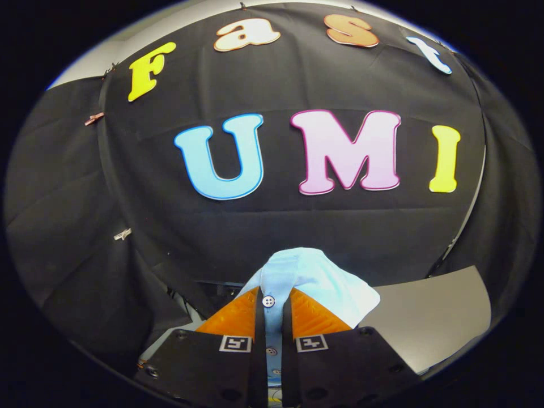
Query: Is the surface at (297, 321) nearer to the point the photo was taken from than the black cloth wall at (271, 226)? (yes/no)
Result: Yes
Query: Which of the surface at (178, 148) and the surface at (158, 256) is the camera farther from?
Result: That would be the surface at (158, 256).
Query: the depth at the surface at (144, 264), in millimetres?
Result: It's 843 mm away.
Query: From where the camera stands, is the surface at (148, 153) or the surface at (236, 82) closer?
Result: The nearer one is the surface at (236, 82).
